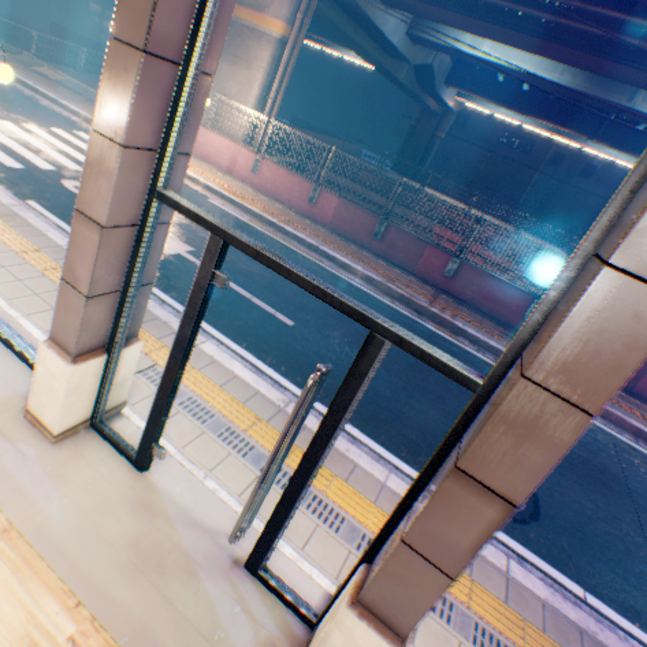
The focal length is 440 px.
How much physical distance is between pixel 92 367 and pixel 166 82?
7.44 ft

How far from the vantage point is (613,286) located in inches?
70.7

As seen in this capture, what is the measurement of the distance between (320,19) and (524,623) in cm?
2072

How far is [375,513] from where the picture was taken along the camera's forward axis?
457 centimetres

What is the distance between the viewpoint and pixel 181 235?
897cm

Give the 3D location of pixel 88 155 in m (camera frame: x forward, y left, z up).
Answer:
(2.71, 1.57, 1.13)

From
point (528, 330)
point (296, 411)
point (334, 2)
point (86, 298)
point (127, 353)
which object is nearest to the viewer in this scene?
point (528, 330)

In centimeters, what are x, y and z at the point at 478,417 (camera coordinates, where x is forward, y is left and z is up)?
(238, -78, -47)

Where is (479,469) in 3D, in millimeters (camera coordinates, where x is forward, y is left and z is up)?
(2214, -726, -681)

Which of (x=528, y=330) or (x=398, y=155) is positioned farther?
(x=398, y=155)

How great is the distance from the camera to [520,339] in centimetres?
227

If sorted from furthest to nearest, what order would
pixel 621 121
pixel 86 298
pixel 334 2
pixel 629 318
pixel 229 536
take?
pixel 621 121 → pixel 334 2 → pixel 229 536 → pixel 86 298 → pixel 629 318

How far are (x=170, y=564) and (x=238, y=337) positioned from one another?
369cm

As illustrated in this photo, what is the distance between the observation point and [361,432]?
19.5 ft

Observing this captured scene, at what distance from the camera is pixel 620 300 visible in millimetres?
1801

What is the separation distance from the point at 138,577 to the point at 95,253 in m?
2.27

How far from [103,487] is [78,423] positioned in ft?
2.07

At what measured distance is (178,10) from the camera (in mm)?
2372

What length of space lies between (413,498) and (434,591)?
455mm

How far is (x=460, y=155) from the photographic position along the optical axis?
50.8 metres

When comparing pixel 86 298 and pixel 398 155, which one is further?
pixel 398 155

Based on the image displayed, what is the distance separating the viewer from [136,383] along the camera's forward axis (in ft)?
15.0
